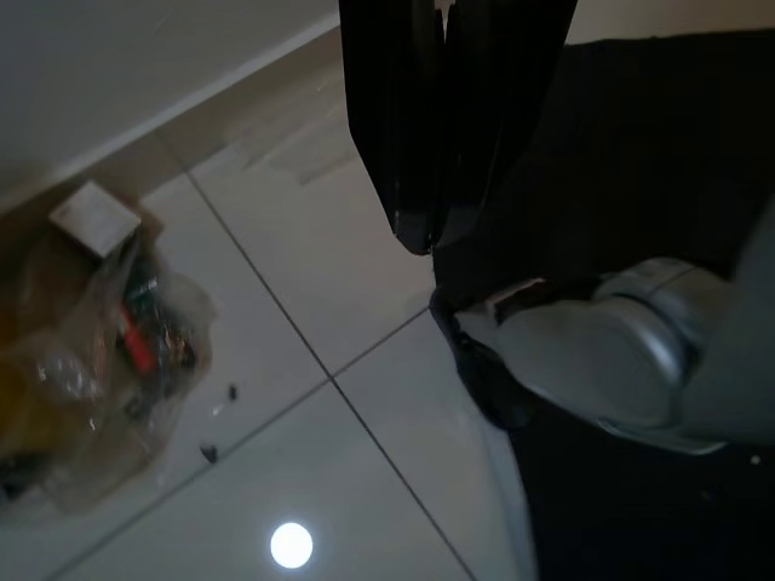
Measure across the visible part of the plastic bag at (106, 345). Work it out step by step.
Physical span ≈ 27.5 cm
Edges: (106, 259), (106, 493)
Span in the image = 493 - 259 = 234 px
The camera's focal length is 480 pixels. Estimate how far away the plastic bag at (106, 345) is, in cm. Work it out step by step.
Depth = focal length × physical span / span in the image = 480 × 27.5 / 234 = 56.4 cm
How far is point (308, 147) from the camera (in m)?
0.703
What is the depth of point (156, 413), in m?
0.572
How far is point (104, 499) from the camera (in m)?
0.528
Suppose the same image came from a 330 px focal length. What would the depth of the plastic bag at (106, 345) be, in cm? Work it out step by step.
Depth = focal length × physical span / span in the image = 330 × 27.5 / 234 = 38.8 cm
